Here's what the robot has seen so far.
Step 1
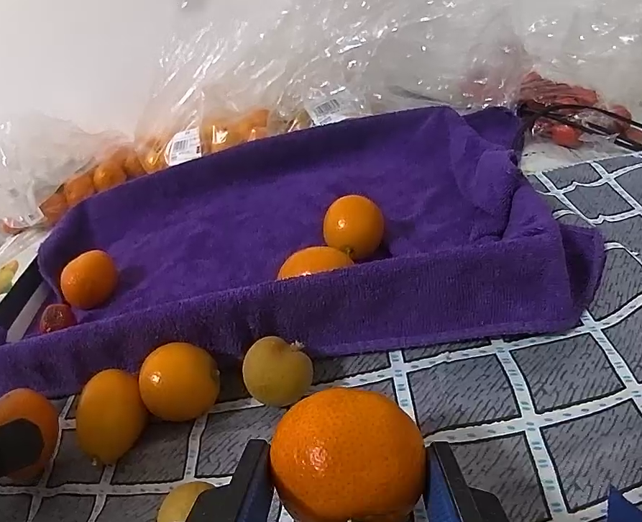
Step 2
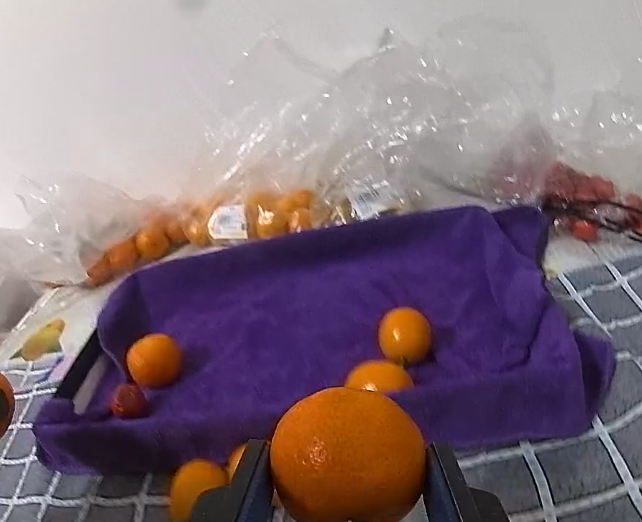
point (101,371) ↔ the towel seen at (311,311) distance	176 mm
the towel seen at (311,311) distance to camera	330 mm
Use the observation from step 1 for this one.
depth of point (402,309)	166 mm
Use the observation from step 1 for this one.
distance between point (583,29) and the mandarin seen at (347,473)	452 mm
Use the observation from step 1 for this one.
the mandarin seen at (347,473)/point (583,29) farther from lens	Point (583,29)
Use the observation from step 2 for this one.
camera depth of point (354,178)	420 mm
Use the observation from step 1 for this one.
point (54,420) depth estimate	159 mm
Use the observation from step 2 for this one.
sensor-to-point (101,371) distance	315 mm
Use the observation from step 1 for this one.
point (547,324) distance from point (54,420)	212 mm
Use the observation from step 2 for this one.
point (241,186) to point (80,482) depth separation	257 mm
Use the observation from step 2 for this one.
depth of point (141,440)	216 mm
